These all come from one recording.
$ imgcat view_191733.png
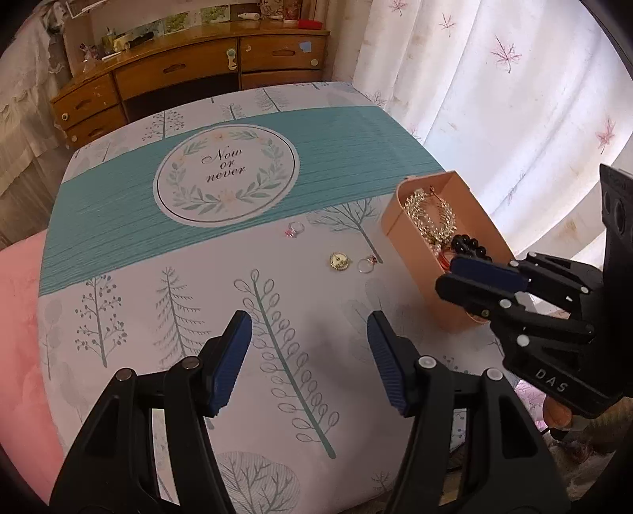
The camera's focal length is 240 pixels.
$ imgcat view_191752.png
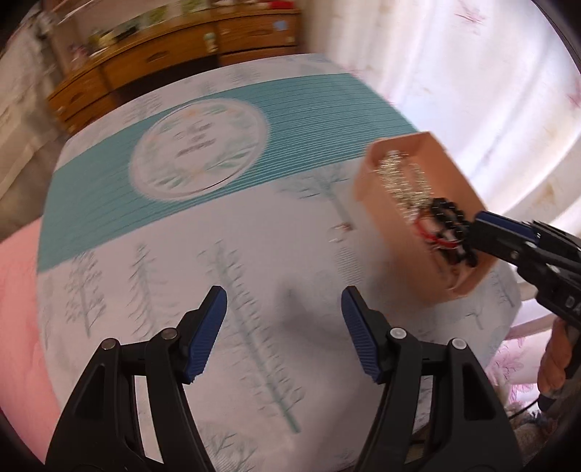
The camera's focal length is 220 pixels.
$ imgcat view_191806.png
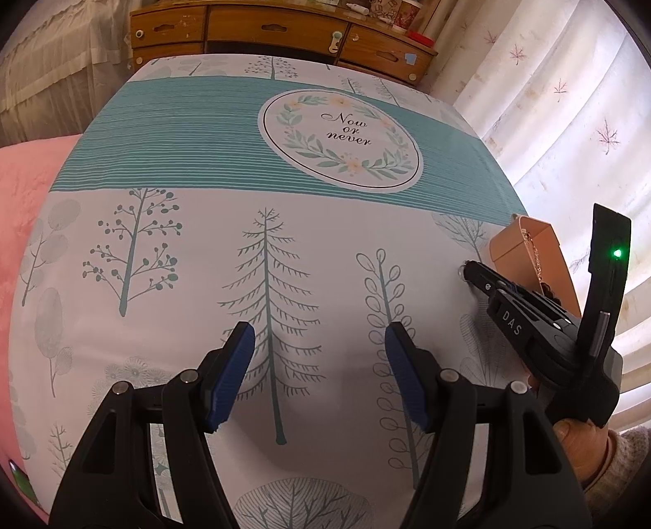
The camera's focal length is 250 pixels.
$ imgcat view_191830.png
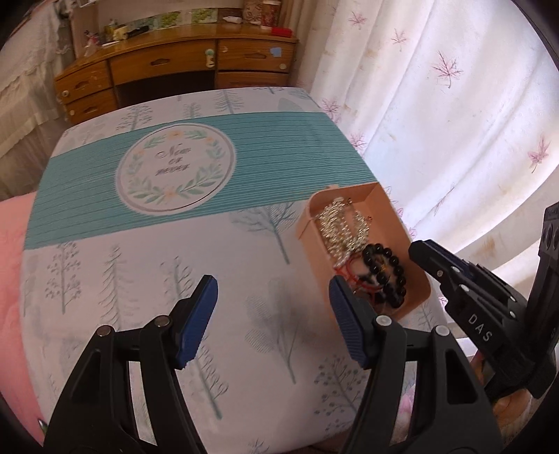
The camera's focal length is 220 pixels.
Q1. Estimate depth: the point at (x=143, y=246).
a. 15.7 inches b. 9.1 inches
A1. b.

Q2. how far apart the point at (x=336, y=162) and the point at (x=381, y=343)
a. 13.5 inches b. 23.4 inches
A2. a.

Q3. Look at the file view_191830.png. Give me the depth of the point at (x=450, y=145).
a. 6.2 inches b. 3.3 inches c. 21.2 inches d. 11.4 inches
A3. d.

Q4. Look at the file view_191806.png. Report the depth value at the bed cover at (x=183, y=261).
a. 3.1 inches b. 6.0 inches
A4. b.

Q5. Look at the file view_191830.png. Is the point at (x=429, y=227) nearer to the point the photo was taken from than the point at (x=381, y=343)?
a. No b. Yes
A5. a.

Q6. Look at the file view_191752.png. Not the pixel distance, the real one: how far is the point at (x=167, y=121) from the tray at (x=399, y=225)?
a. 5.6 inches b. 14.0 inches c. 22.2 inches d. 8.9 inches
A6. b.

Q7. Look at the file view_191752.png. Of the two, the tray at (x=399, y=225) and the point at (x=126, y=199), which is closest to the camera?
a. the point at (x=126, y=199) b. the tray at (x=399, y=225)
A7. b.

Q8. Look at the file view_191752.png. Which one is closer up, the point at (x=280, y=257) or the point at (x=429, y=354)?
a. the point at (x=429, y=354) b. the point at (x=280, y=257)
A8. a.

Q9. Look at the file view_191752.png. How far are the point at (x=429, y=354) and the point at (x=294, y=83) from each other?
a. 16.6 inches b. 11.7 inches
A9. a.

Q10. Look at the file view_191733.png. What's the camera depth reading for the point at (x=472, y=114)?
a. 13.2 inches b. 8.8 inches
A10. a.

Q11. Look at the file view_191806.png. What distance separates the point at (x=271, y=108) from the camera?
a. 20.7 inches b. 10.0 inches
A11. b.

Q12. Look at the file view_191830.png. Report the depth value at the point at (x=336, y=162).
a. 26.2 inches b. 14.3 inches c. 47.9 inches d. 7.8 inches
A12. b.

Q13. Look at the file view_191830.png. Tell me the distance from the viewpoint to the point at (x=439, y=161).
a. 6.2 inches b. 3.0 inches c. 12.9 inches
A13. c.

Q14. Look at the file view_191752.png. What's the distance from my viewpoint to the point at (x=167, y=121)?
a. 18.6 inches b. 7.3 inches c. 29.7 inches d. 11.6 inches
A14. d.

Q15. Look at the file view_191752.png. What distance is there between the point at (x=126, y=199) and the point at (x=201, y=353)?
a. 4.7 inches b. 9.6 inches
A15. b.

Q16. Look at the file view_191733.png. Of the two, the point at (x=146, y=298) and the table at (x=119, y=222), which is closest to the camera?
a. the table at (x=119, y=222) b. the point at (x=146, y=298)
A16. b.

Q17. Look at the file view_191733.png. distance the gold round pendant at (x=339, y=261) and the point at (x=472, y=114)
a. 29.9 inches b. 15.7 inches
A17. b.

